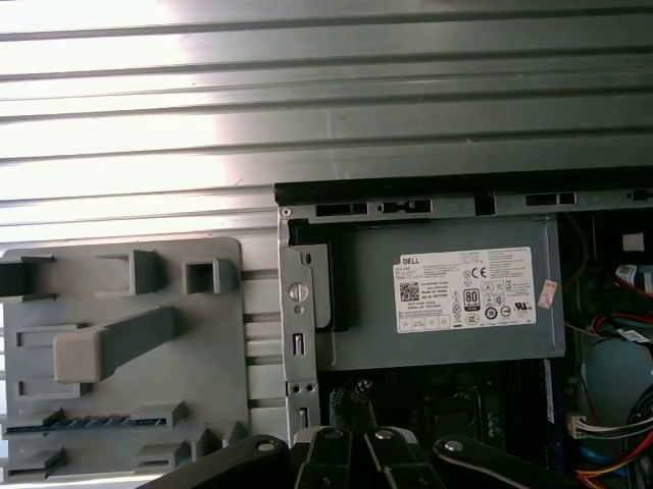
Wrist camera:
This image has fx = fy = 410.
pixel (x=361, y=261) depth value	22.0 cm
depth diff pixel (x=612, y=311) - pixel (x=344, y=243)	11.1 cm
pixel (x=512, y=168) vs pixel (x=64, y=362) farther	Pixel (x=512, y=168)
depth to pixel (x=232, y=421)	36.7 cm
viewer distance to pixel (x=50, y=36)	38.2 cm
